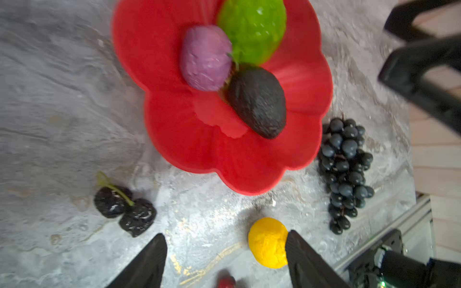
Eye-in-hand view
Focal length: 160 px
Q1. Along the tool's pointing axis, how far past the tip is the dark avocado at pixel <255, 93>?
A1. 116 mm.

Q2. Along the tool's pointing axis, how far past the tip is the wrinkled purple round fruit at pixel <205, 61>?
A2. 108 mm.

Q3. Along the tool's pointing axis, how far past the tip is the bumpy green ball?
A3. 132 mm.

Q4. Along the tool's pointing axis, how far past the tip is the yellow lemon-like fruit at pixel <268, 234>?
A4. 69 mm.

Q5. Along the tool's pointing axis, how far past the tip is the red petalled fruit bowl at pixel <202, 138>?
A5. 110 mm.

Q6. Tell me if the tool tip is pointed at the dark avocado at pixel <255, 93> with no more than 50 mm of miss.
A6. No.

Q7. aligned with the wrinkled purple round fruit at pixel <205, 61> within 40 mm?
A7. No.

